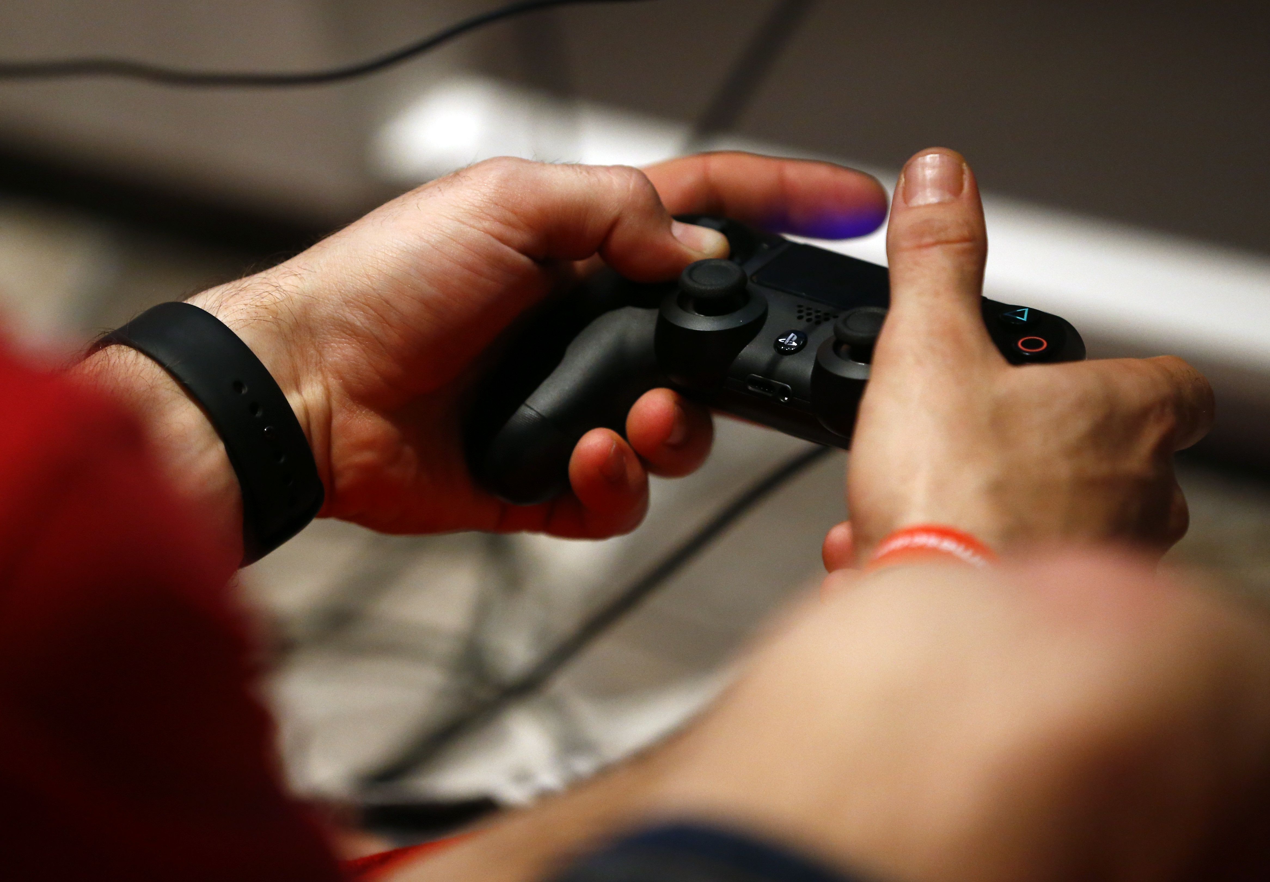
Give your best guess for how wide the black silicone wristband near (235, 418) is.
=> 19 mm
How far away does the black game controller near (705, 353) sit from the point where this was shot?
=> 342 mm
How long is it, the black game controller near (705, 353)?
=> 151 mm
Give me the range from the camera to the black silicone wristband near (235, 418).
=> 341 mm
